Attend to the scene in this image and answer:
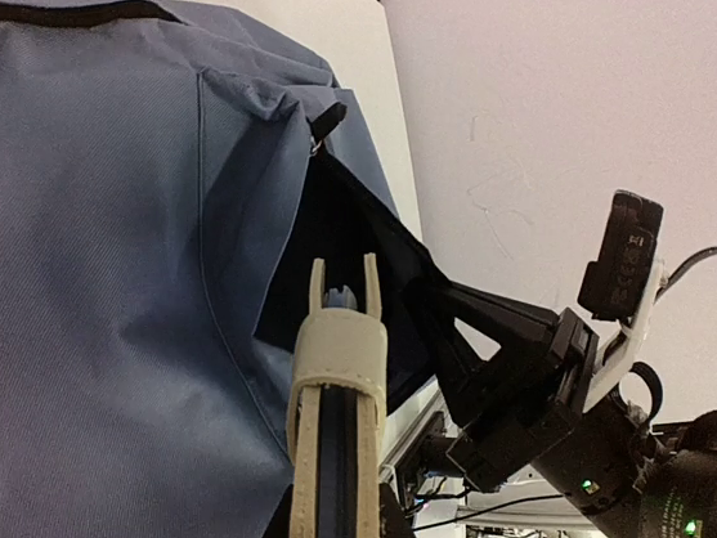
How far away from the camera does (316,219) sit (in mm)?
235

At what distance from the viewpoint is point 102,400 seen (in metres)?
0.15

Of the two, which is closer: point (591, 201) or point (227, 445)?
point (227, 445)

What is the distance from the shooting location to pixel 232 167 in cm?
20.4

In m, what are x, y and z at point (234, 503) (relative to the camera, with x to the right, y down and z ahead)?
(-0.060, 0.116, 0.190)

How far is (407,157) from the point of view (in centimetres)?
71.6

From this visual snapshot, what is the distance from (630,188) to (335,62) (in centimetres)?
49.7

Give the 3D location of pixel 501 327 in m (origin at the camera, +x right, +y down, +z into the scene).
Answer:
(0.066, 0.027, 0.195)

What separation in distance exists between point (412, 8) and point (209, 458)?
809 millimetres

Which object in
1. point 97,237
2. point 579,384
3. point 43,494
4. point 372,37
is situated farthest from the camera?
point 372,37

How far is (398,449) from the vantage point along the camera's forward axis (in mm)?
577

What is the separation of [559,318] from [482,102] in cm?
58.8

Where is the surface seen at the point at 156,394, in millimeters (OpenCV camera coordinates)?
(-86, 54, 169)

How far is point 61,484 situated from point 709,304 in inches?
32.68

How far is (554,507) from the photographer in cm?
73.2

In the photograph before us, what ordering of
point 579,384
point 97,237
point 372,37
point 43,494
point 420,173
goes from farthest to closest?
1. point 420,173
2. point 372,37
3. point 579,384
4. point 97,237
5. point 43,494

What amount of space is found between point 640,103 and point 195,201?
0.70m

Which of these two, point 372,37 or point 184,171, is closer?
point 184,171

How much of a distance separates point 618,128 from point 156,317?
715mm

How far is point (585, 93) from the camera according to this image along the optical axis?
2.037 feet

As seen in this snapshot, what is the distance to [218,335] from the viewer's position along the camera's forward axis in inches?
8.03

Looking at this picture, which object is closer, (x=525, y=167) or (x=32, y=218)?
(x=32, y=218)

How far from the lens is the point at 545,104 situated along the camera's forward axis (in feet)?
2.14
